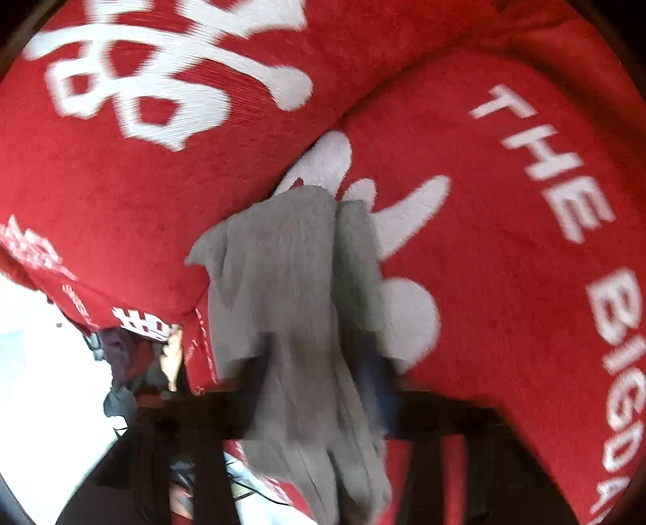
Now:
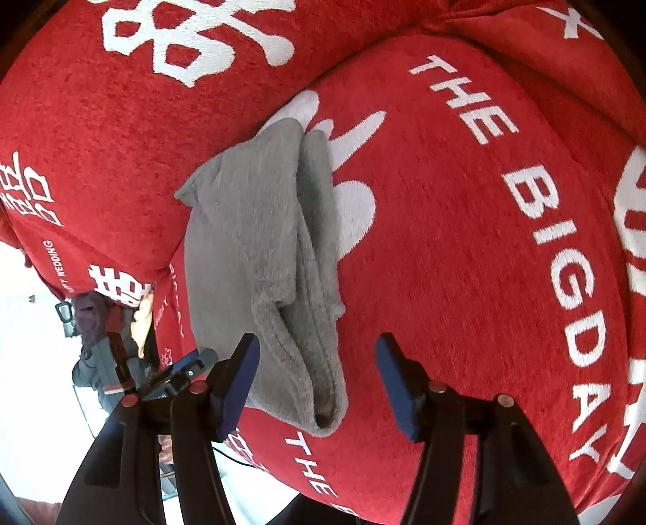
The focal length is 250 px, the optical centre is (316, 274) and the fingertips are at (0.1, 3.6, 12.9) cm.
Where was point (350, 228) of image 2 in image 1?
[405, 345]
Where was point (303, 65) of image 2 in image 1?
[326, 104]
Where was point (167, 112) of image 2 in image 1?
[158, 181]
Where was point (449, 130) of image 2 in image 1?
[531, 216]
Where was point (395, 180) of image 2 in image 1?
[463, 285]
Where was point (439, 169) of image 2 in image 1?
[519, 278]
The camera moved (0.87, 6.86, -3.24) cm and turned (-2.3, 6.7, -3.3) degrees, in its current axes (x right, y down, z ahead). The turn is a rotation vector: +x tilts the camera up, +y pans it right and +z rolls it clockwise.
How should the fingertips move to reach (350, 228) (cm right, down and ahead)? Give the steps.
Match in image 1: (405, 345)
Lens distortion: small
Without the rotation = (405, 345) rotated by (2.3, -6.7, 3.3) degrees = (369, 336)
Parallax in y = 336 − 228 = 108 px
Pixels from centre = 336 − 274 = 62 px
Depth = (focal length × move down − pixels from centre × move ahead) ÷ parallax = (250 × 6.86 − 62 × (-3.24)) ÷ 108 = (1715 − (-200.88)) ÷ 108 = 1915.88 ÷ 108 = 17.7 cm
Right of the camera = (x − centre x) × depth ÷ focal length = (350 − 316) × 17.7 ÷ 250 = 2.4 cm
Down from the camera = (y − centre y) × depth ÷ focal length = (228 − 274) × 17.7 ÷ 250 = -3.3 cm
From the fingertips = (right, down, depth) − fingertips = (2.4, -3.3, 17.7) − (0.1, 3.6, 12.9) = (2.3, -6.9, 4.8) cm
Between the fingers? no
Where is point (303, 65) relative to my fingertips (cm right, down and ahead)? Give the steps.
Match in image 1: (326, 104)
Lens distortion: too large to triangulate
Depth by eye ≈ 16.4 cm
Right of the camera ≈ -1.2 cm
Down from the camera ≈ -18.6 cm
From the fingertips = (right, down, depth) − fingertips = (-1.2, -18.6, 16.4) − (0.1, 3.6, 12.9) = (-1.3, -22.2, 3.5) cm
Between the fingers? no
